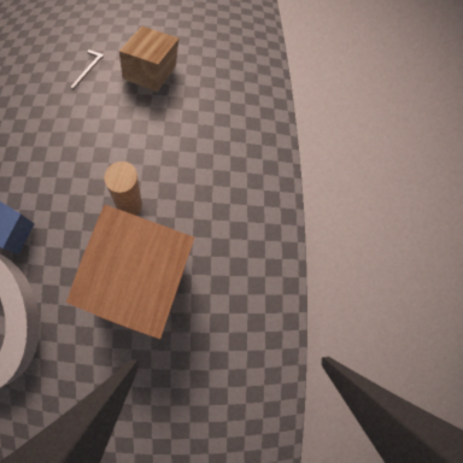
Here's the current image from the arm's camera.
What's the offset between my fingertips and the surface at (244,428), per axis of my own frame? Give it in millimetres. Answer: right by 15 / down by 87 / forward by 63
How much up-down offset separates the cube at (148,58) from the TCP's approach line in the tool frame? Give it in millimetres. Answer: up by 208
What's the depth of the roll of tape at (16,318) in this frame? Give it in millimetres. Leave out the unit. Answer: 175
